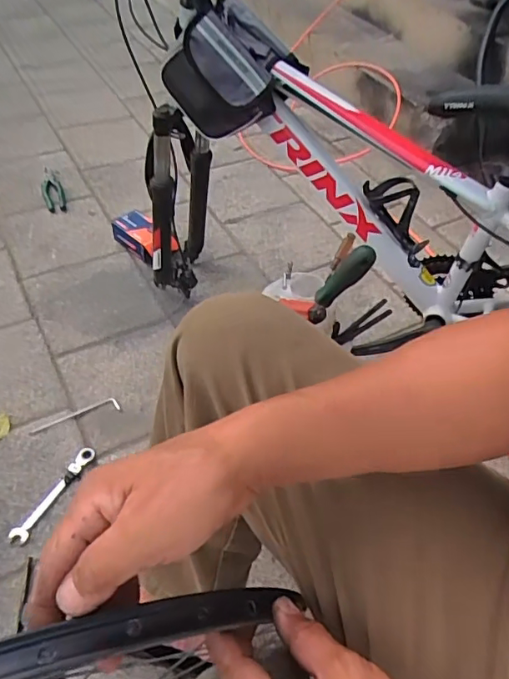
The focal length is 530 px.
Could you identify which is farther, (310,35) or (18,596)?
(310,35)

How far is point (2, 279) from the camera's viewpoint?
1.122 meters

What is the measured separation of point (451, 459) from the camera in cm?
36.5

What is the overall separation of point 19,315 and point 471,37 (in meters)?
1.398

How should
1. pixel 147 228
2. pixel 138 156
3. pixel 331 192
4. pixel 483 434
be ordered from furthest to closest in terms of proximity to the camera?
pixel 138 156 > pixel 147 228 > pixel 331 192 > pixel 483 434

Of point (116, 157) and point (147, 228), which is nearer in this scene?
point (147, 228)

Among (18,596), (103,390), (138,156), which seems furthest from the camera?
(138,156)

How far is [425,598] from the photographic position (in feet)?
1.206

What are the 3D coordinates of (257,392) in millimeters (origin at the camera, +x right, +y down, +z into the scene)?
(2, 41, 415)

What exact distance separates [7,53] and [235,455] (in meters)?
1.934

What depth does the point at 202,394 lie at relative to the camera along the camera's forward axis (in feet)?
1.400

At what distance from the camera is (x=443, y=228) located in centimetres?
137.9

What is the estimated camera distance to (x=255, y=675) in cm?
32.3

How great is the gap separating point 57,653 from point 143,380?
72.2cm

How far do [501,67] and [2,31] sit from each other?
156.1 cm

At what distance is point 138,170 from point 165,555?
4.071ft

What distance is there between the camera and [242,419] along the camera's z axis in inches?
12.61

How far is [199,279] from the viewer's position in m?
1.154

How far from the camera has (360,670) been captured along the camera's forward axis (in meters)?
0.330

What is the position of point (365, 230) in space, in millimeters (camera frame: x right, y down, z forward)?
(185, -181, 883)

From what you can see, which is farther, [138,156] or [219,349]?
[138,156]

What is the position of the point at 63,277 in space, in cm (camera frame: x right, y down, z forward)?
(-41.4, -13.5, 115.3)

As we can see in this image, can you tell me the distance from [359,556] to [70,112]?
1597 millimetres
